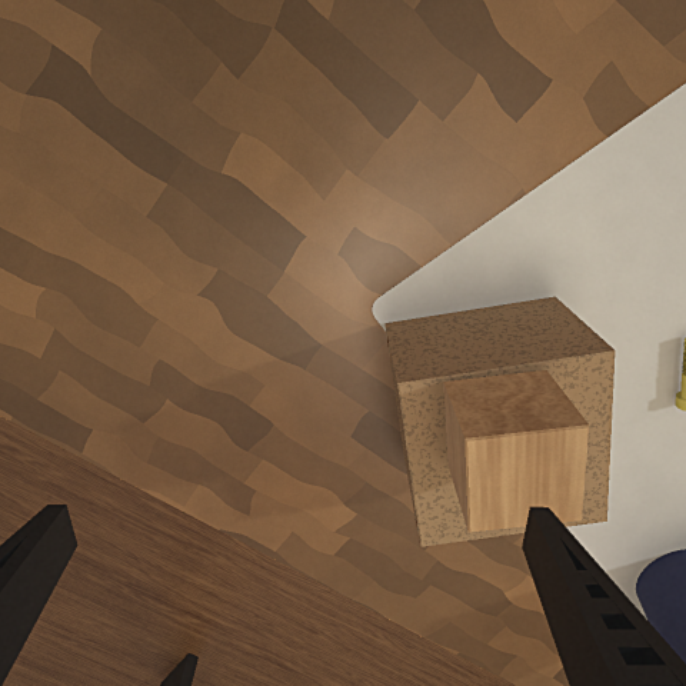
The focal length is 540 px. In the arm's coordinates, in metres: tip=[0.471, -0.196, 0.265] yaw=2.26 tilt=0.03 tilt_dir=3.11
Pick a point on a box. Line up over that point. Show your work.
Box: pixel (488, 355)
Where the gripper would land: (322, 275)
Error right in the picture ≈ 0.078 m
Error up in the picture ≈ -0.020 m
Picture right, in the arm's axes = (cos(yaw), sin(yaw)) = (cos(2.26), sin(2.26)) = (-0.636, 0.772)
Picture up, in the arm's axes = (-sin(yaw), cos(yaw)) = (-0.772, -0.636)
Move = error right · picture right + error up · picture up = 0.078 · (-0.636, 0.772) + (-0.020) · (-0.772, -0.636) = (-0.034, 0.073) m
New position = tip + move = (0.471, -0.196) + (-0.034, 0.073) = (0.437, -0.123) m
Length of the move = √((-0.034)² + 0.073²) = 0.081 m
Lined up before moving (within 0.02 m)? 0.081 ≥ 0.02, so no
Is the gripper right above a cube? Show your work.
Cube: pixel (515, 449)
Where the gripper would land: (322, 275)
Error right in the picture ≈ 0.074 m
Error up in the picture ≈ -0.030 m
Picture right, in the arm's axes = (cos(yaw), sin(yaw)) = (cos(2.26), sin(2.26)) = (-0.636, 0.772)
Picture up, in the arm's axes = (-sin(yaw), cos(yaw)) = (-0.772, -0.636)
Move = error right · picture right + error up · picture up = 0.074 · (-0.636, 0.772) + (-0.030) · (-0.772, -0.636) = (-0.024, 0.076) m
New position = tip + move = (0.471, -0.196) + (-0.024, 0.076) = (0.447, -0.120) m
Length of the move = √((-0.024)² + 0.076²) = 0.080 m
Lined up (within 0.02 m)? 0.080 ≥ 0.02, so no
